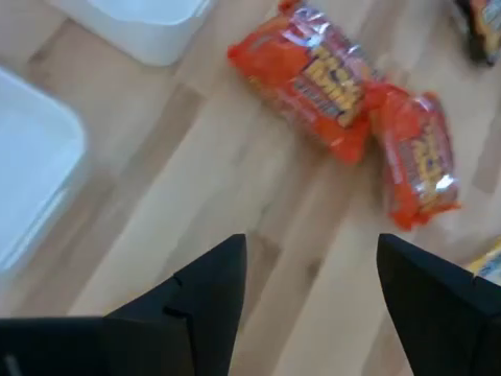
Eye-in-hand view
What's the fingertip-to-target distance if the target is the red Maruchan chicken packet seen at (296,57)? Tell me briefly.
Answer: Roughly 9.2 inches.
